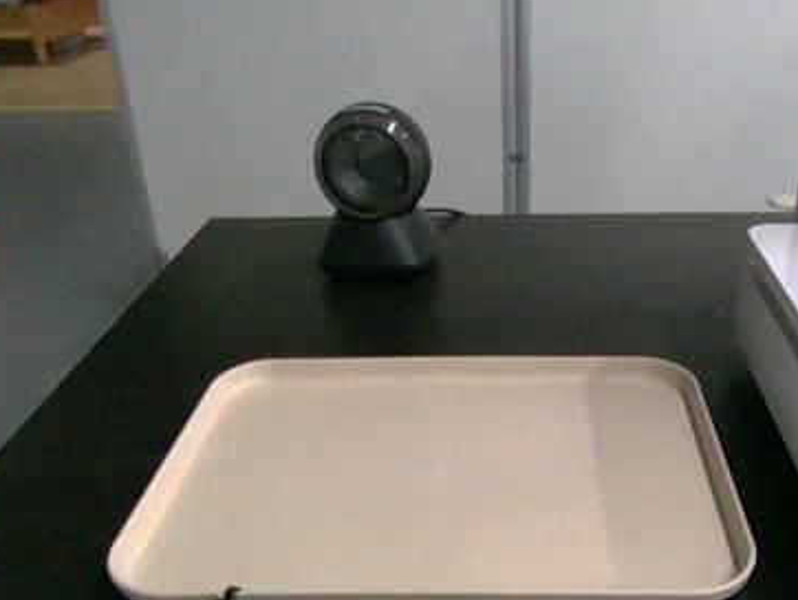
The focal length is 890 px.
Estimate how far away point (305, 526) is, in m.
0.452
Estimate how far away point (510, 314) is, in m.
0.666
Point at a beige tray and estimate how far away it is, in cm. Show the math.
Pixel: (340, 481)
Opposite edges: (153, 480), (730, 480)
Size in pixels = 730 - 153 = 577 px
Physical size ≈ 30.2 cm
Depth = focal length · physical size / size in pixels = 890 · 30.2 / 577 = 46.6 cm
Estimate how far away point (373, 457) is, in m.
0.503
